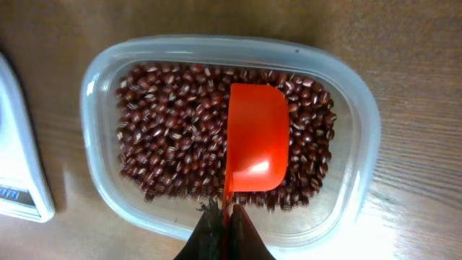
Robot, how far are your fingertips from the white scale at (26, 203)? Report lengths in mm. A rough figure will do. Leave out the unit.

294

